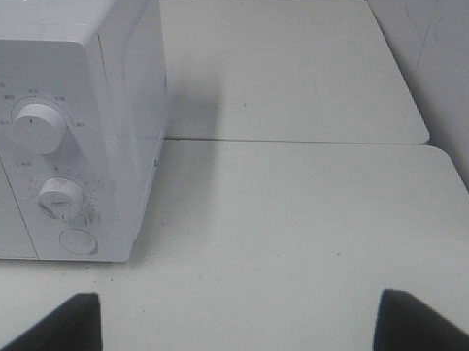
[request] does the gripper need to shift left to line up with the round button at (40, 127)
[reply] yep
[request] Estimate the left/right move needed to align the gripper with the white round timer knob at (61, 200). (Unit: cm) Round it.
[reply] My estimate is 15 cm to the left.
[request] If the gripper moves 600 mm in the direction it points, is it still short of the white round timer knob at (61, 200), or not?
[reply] nope
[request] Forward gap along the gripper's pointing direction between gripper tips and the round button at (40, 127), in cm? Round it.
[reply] That'd be 27 cm.
